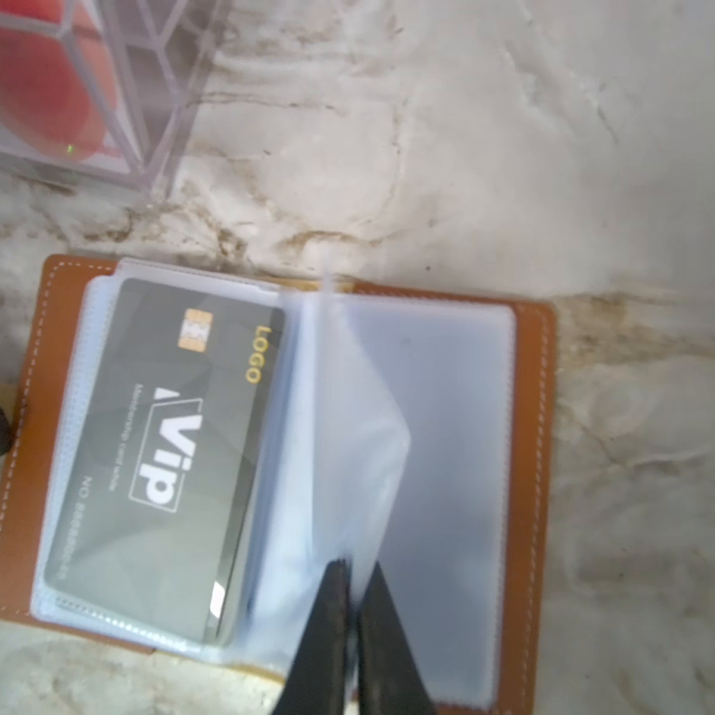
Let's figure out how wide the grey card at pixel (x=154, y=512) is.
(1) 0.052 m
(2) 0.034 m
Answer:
1
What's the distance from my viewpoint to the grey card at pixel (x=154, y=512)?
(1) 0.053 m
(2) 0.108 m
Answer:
2
